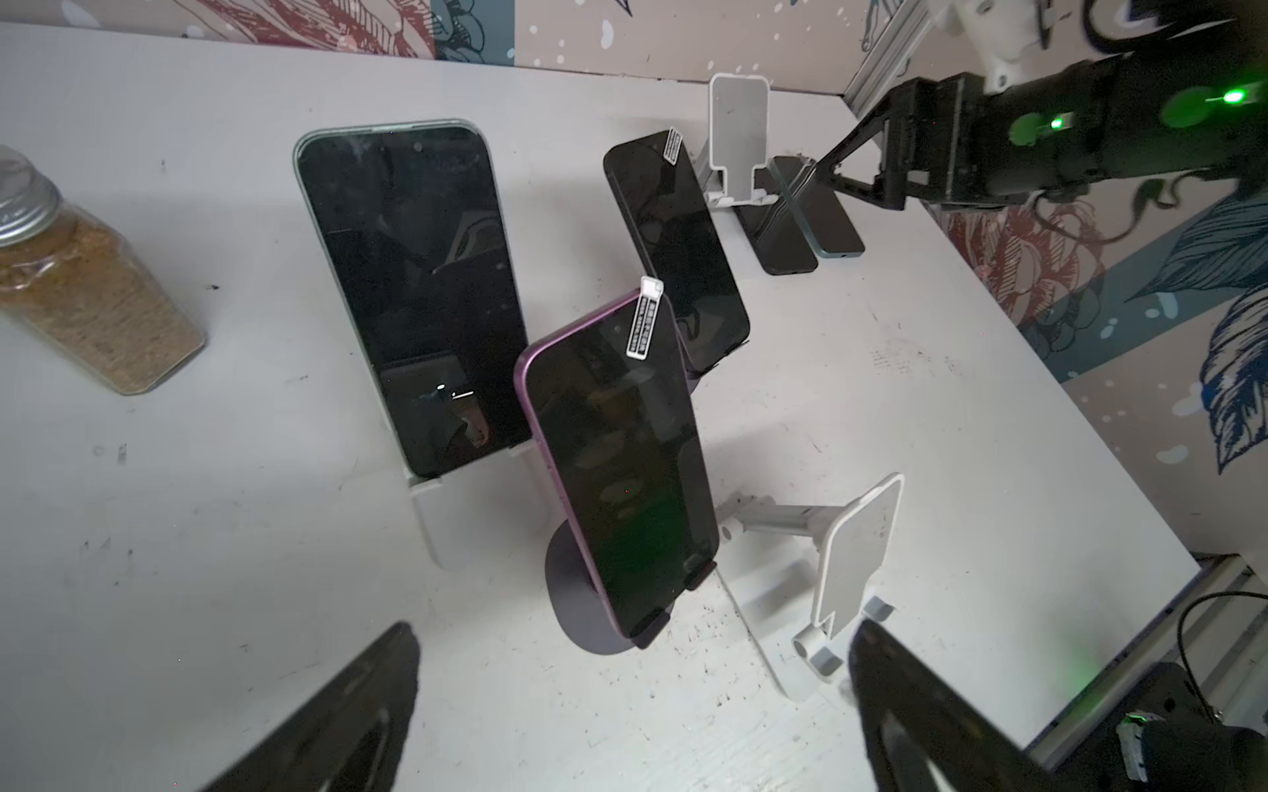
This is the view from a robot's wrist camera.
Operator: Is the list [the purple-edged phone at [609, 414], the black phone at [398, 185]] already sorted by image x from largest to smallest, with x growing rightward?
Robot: Yes
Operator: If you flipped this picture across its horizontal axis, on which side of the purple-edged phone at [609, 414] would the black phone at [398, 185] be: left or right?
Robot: Left
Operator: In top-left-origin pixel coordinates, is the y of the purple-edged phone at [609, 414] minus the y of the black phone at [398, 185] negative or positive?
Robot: Positive
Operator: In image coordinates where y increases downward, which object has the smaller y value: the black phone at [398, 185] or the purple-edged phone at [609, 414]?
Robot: The black phone
